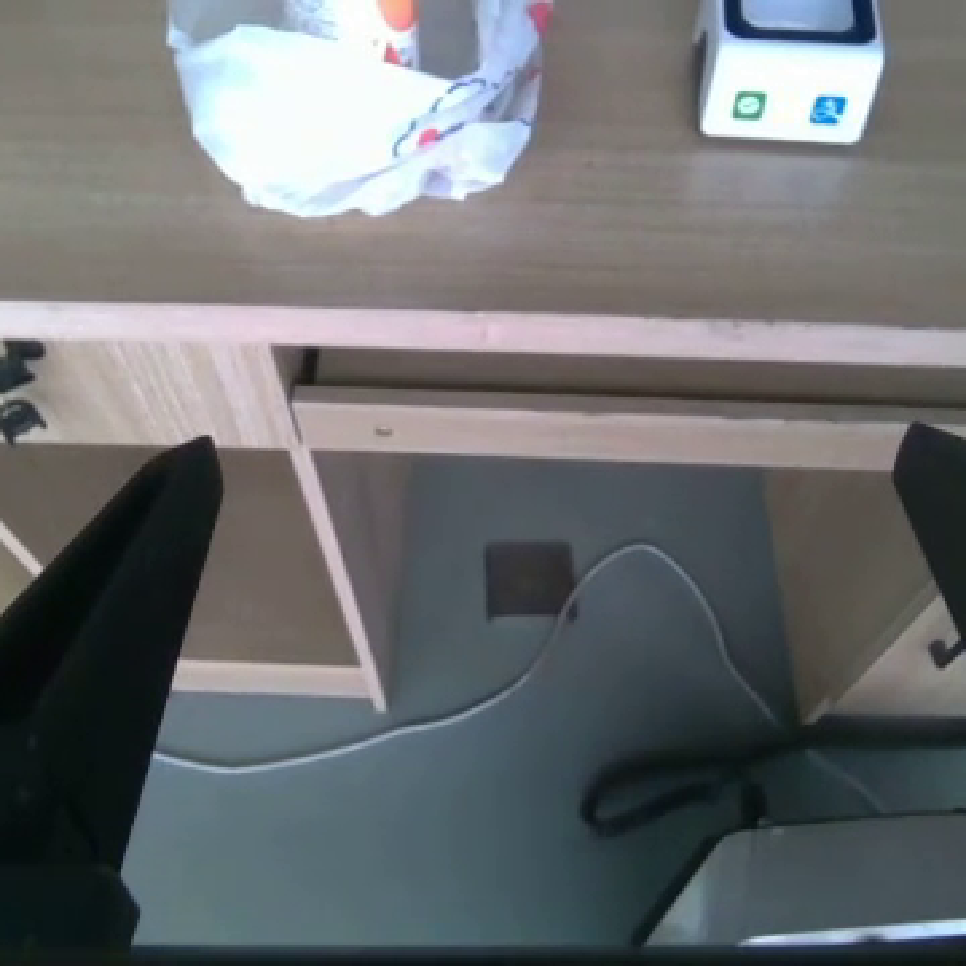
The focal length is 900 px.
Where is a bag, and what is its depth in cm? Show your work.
Position in the image: (339, 132)
Edges: (189, 108), (535, 108)
Apparent span = 535 − 189 = 346 px
Physical span ≈ 19.2 cm
Distance = focal length × physical span ÷ apparent span = 900 × 19.2 ÷ 346 = 49.9 cm
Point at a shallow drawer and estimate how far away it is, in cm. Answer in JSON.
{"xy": [146, 393], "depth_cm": 56.2}
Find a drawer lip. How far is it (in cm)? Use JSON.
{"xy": [360, 419], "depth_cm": 57.8}
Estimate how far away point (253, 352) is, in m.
0.525
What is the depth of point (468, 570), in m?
1.201
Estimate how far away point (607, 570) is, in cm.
120.2
